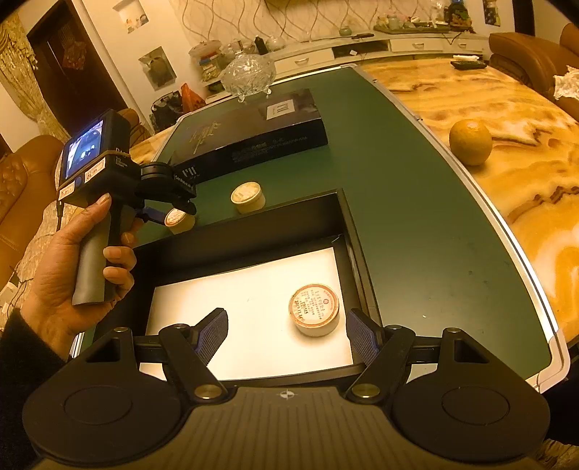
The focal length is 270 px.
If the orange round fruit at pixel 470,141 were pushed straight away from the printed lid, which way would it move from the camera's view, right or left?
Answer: Right.
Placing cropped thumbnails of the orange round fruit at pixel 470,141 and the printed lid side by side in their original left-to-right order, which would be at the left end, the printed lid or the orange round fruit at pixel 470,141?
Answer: The printed lid.
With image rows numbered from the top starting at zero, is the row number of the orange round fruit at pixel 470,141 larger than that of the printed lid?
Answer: No.
